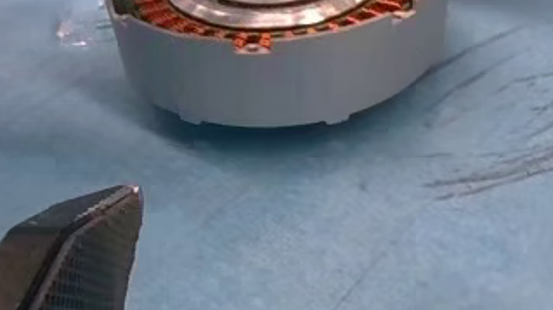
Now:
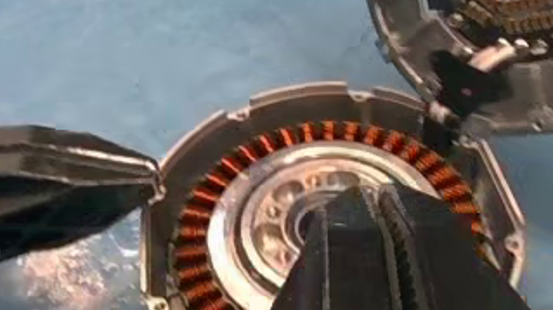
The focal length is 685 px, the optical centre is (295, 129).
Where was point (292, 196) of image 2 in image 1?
out of view
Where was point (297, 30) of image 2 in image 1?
out of view
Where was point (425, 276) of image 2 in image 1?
on the gripper
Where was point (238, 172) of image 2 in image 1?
out of view
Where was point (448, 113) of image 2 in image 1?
out of view
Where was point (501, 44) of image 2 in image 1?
out of view
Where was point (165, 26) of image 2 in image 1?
out of view
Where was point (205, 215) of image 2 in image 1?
out of view
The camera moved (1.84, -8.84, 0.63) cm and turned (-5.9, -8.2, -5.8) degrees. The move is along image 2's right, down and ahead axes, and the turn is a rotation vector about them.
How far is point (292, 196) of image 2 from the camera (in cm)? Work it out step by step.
Match in image 1: out of view, so can't triangulate
Depth ≈ 18.2 cm
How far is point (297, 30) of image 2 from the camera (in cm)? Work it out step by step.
Match in image 1: out of view, so can't triangulate
Depth ≈ 27.5 cm
